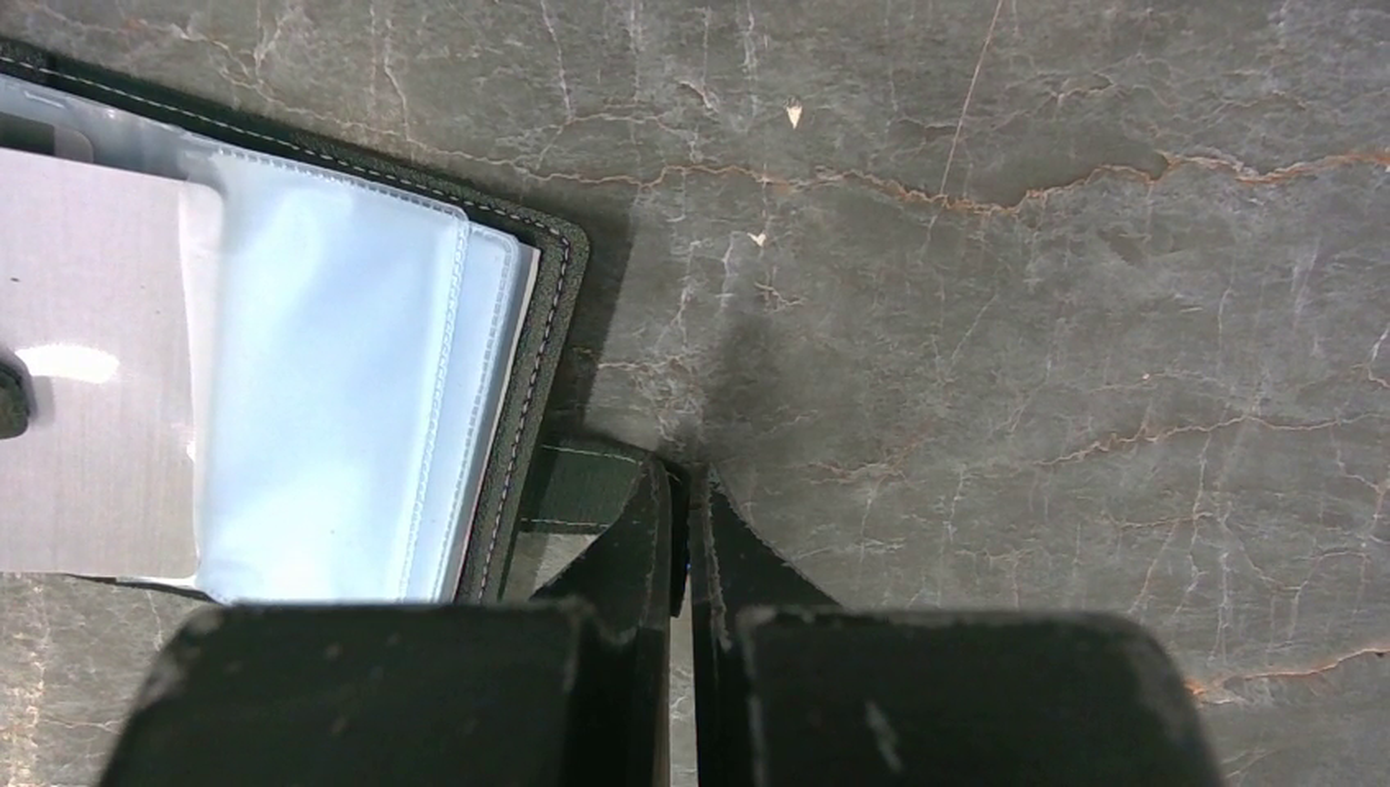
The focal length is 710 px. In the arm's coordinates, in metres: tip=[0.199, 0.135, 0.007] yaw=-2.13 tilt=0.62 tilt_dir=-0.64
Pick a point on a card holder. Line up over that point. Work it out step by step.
Card holder: at (233, 148)
Going straight down, the gripper lands at: (682, 466)
Offset right in the image ≈ -0.081 m
Offset up in the image ≈ 0.065 m
Image right, in the arm's axes = (cos(yaw), sin(yaw)) = (cos(-2.13), sin(-2.13)) = (-0.531, -0.848)
Image up, in the arm's axes = (-sin(yaw), cos(yaw)) = (0.848, -0.531)
Move = offset right × image right + offset up × image up = -0.081 × (-0.531, -0.848) + 0.065 × (0.848, -0.531) = (0.098, 0.034) m
New position = tip + move = (0.199, 0.135) + (0.098, 0.034) = (0.297, 0.169) m
Length of the move = √(0.098² + 0.034²) = 0.104 m
Lined up before the move (within 0.02 m)? 0.104 ≥ 0.02, so no
